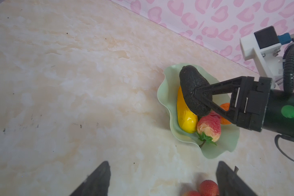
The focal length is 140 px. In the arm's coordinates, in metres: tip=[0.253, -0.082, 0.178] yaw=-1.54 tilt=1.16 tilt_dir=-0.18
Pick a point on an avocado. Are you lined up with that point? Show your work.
Avocado: pixel (193, 90)
Spot straight below the gripper: (114, 187)
Gap right in the picture ~ 0.097 m
Gap up in the picture ~ 0.141 m
Picture right, in the arm's axes = (cos(yaw), sin(yaw)) = (cos(-1.54), sin(-1.54)) = (0.031, -1.000)
Picture up, in the arm's axes = (-sin(yaw), cos(yaw)) = (1.000, 0.031)
Move = gap right * picture right + gap up * picture up = 0.097 * (0.031, -1.000) + 0.141 * (1.000, 0.031) = (0.144, -0.093) m
Target = tip + move = (0.253, -0.082) + (0.144, -0.093) = (0.397, -0.175) m
Distance to move = sqrt(0.144**2 + (-0.093)**2) = 0.171 m
Lined up (within 0.02 m)? 0.171 >= 0.02, so no
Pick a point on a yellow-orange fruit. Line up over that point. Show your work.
Yellow-orange fruit: pixel (185, 117)
Spot straight below the gripper: (114, 187)
Gap right in the picture ~ 0.123 m
Gap up in the picture ~ 0.124 m
Picture right, in the arm's axes = (cos(yaw), sin(yaw)) = (cos(-1.54), sin(-1.54)) = (0.031, -1.000)
Picture up, in the arm's axes = (-sin(yaw), cos(yaw)) = (1.000, 0.031)
Move = gap right * picture right + gap up * picture up = 0.123 * (0.031, -1.000) + 0.124 * (1.000, 0.031) = (0.128, -0.119) m
Target = tip + move = (0.253, -0.082) + (0.128, -0.119) = (0.381, -0.201) m
Distance to move = sqrt(0.128**2 + (-0.119)**2) = 0.175 m
Lined up already (within 0.02 m)? 0.175 >= 0.02, so no
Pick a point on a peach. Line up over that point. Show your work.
Peach: pixel (209, 125)
Spot straight below the gripper: (114, 187)
Gap right in the picture ~ 0.160 m
Gap up in the picture ~ 0.100 m
Picture right, in the arm's axes = (cos(yaw), sin(yaw)) = (cos(-1.54), sin(-1.54)) = (0.031, -1.000)
Picture up, in the arm's axes = (-sin(yaw), cos(yaw)) = (1.000, 0.031)
Move = gap right * picture right + gap up * picture up = 0.160 * (0.031, -1.000) + 0.100 * (1.000, 0.031) = (0.105, -0.157) m
Target = tip + move = (0.253, -0.082) + (0.105, -0.157) = (0.358, -0.239) m
Distance to move = sqrt(0.105**2 + (-0.157)**2) = 0.189 m
Lined up already (within 0.02 m)? 0.189 >= 0.02, so no
